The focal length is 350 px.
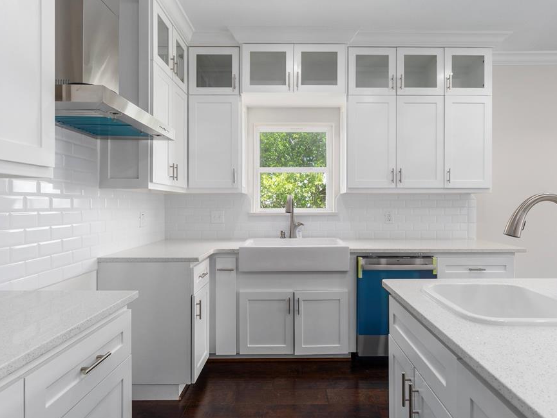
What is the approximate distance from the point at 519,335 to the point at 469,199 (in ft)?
8.63

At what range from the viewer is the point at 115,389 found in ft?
3.92

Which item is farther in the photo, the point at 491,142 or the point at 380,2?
the point at 491,142

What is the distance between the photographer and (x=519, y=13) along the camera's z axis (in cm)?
242

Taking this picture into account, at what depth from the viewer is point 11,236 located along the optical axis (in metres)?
1.48

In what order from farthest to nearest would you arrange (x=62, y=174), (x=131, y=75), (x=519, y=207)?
1. (x=131, y=75)
2. (x=62, y=174)
3. (x=519, y=207)

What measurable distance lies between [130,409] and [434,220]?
2738mm

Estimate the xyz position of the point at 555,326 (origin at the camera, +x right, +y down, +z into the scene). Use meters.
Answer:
(0.69, 0.29, 0.83)

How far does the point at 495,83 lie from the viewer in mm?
3107

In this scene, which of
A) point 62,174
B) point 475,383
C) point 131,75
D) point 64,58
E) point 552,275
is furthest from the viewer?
point 552,275

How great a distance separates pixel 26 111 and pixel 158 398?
5.98ft

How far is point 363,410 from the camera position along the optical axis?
2.01 meters

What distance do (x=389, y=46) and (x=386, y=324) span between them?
2.18m

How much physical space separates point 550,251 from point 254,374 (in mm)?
2854

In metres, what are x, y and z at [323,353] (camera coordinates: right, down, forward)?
(0.33, 1.06, 2.54)

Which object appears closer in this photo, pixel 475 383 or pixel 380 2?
pixel 475 383

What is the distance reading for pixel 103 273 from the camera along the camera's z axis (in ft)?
7.00

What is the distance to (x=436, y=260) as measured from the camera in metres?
2.51

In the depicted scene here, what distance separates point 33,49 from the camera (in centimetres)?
110

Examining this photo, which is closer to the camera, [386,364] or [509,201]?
[386,364]

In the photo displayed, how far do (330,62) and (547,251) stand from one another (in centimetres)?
261

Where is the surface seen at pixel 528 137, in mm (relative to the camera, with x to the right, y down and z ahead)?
(2288, -654, 3084)

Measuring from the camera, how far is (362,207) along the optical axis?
3153 millimetres
